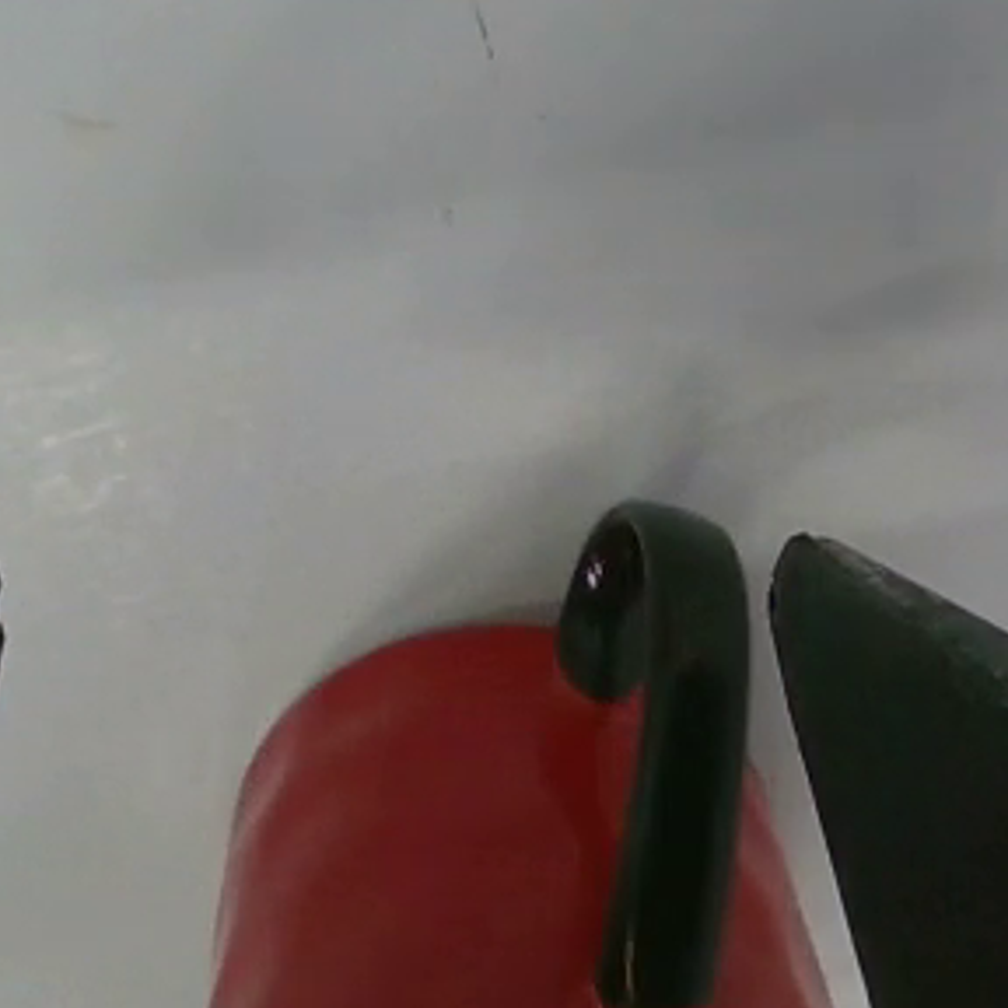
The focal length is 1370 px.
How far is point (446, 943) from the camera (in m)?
0.15
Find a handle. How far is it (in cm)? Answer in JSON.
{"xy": [652, 621], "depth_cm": 16.2}
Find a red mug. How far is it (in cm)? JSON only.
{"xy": [523, 1006], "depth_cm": 14.1}
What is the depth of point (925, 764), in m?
0.11
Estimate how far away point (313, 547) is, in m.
0.20
